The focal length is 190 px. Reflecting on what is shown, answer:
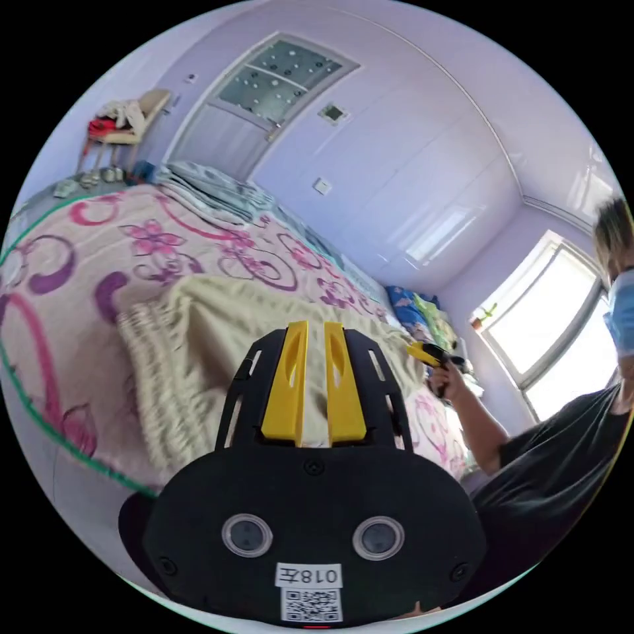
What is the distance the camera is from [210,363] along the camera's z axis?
230 millimetres

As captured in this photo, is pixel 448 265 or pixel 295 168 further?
pixel 448 265

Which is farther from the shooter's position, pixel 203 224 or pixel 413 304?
pixel 413 304

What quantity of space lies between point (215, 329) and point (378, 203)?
7.080 ft

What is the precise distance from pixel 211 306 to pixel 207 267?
25.2cm

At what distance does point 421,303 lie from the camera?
1935mm

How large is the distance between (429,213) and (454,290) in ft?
3.88

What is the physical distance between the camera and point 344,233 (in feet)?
6.50

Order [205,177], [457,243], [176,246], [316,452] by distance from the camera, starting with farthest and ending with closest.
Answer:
[457,243], [205,177], [176,246], [316,452]

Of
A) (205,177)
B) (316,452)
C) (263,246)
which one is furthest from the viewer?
(263,246)

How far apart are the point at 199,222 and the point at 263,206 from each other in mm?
293

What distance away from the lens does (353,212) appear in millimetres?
1829

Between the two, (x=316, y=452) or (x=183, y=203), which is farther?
(x=183, y=203)

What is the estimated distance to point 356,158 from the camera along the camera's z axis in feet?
4.70

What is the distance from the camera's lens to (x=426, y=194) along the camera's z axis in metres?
1.63

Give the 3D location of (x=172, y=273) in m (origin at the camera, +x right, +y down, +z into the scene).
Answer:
(-0.329, -0.110, 0.332)

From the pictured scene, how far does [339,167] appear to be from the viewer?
4.933 feet

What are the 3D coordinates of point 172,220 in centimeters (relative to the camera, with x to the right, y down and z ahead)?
(-46.1, -32.1, 41.9)

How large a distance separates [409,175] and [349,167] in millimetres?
671

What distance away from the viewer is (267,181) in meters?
1.58

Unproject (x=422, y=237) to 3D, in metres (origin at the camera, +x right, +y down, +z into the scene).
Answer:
(1.298, -1.068, 1.975)

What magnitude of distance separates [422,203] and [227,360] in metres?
2.45

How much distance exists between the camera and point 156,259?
315 mm
